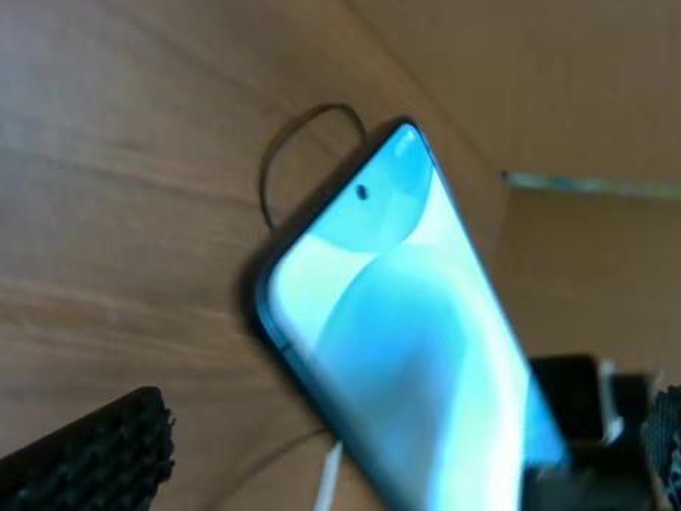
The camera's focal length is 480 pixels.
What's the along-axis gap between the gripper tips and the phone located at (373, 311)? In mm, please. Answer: 15
